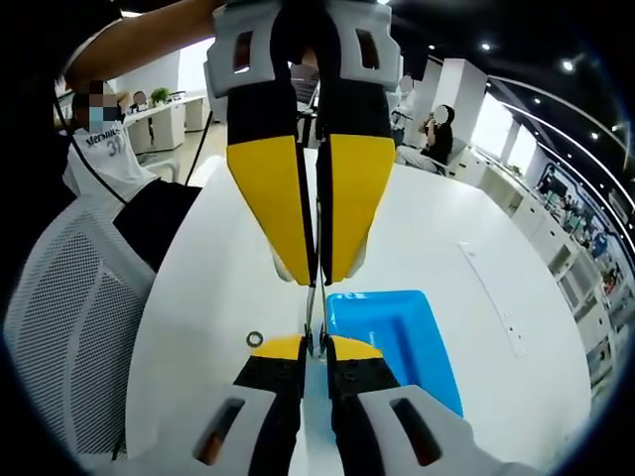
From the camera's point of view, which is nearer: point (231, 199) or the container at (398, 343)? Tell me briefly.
The container at (398, 343).
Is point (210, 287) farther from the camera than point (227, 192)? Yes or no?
No
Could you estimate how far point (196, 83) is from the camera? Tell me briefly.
It's 2.829m away.
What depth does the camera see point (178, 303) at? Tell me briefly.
About 0.210m.
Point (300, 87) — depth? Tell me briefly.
0.678m or so.
